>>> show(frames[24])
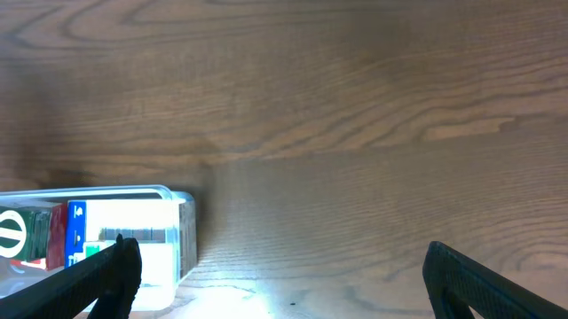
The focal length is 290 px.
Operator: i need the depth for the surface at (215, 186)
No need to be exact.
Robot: The depth is 0.41 m.
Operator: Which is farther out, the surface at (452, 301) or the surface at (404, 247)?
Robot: That's the surface at (404, 247).
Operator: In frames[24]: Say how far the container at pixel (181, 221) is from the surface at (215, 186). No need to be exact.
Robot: That's roughly 0.07 m.
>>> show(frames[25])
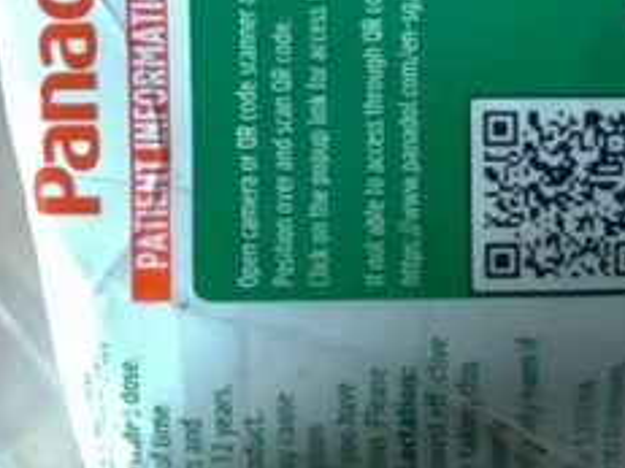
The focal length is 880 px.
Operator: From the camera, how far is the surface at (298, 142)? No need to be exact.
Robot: 0.06 m or so.
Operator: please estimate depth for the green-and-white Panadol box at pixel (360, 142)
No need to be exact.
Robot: It's 0.06 m away.
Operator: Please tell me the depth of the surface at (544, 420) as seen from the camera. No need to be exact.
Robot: About 0.07 m.
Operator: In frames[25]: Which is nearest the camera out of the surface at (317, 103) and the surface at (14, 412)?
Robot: Looks like the surface at (317, 103).
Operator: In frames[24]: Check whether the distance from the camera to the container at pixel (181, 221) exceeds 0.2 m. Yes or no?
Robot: Yes.
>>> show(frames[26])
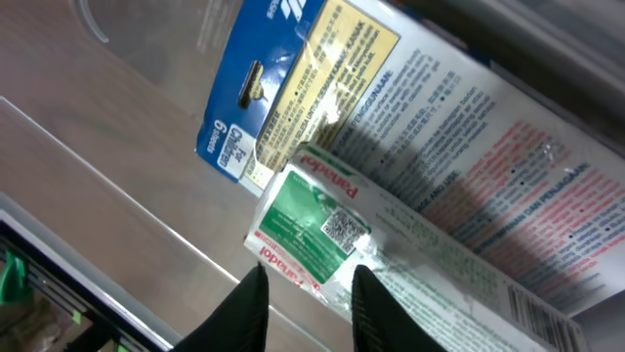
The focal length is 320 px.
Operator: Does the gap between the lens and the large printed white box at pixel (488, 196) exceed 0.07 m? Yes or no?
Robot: Yes.
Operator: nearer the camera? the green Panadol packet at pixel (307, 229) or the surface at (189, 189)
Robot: The green Panadol packet at pixel (307, 229), by the look of it.
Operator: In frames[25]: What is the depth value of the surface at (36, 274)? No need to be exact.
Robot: Roughly 0.33 m.
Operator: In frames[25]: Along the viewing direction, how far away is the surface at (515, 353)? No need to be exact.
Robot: That's 0.07 m.
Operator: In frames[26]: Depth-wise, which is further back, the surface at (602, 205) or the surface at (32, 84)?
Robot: That's the surface at (32, 84).
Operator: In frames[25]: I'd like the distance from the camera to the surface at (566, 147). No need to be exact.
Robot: 0.06 m.
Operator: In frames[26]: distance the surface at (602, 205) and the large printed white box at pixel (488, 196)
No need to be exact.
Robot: 0.03 m
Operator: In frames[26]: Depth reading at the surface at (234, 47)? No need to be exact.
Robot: Close to 0.12 m.
